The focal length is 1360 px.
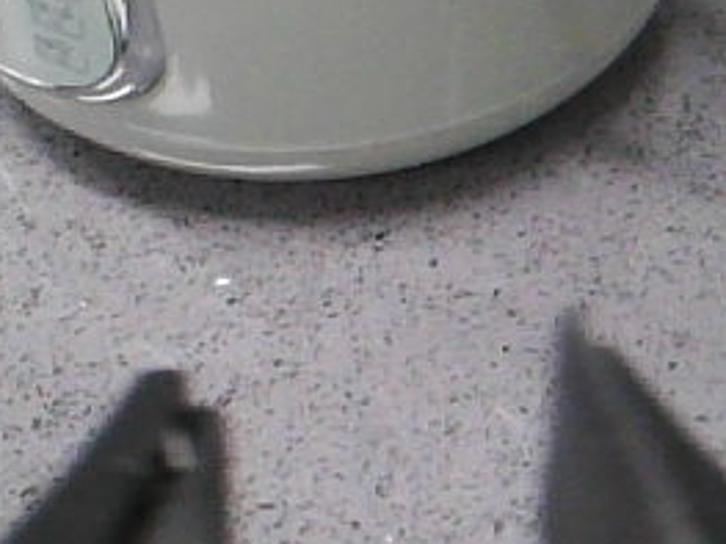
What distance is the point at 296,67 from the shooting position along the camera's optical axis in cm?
34.1

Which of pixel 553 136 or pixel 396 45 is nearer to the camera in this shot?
pixel 396 45

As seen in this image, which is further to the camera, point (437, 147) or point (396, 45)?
point (437, 147)

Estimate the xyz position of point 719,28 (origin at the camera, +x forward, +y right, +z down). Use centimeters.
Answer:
(44.3, 11.7, -8.0)

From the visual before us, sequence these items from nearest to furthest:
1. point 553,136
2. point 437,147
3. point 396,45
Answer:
1. point 396,45
2. point 437,147
3. point 553,136

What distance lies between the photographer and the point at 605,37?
380mm

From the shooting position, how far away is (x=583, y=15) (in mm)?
363

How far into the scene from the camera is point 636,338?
14.52 inches

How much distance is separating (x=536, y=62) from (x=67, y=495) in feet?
0.952

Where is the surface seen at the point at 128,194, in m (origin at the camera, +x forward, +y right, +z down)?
(0.406, -0.070, -0.023)

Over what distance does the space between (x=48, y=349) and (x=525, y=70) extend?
0.149m

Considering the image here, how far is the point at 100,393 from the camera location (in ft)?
1.193

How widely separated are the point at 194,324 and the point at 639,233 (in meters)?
0.128

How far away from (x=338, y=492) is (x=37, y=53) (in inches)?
5.35

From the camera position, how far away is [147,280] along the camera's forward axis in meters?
0.386

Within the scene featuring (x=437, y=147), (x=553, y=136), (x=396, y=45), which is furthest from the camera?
(x=553, y=136)

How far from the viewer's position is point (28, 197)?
407 millimetres

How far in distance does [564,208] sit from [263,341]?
0.316ft

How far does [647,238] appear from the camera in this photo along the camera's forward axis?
0.389m

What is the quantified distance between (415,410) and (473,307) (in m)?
0.036

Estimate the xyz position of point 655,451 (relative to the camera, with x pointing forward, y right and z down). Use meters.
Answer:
(0.096, 0.020, 0.012)

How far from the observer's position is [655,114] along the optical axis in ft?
1.377
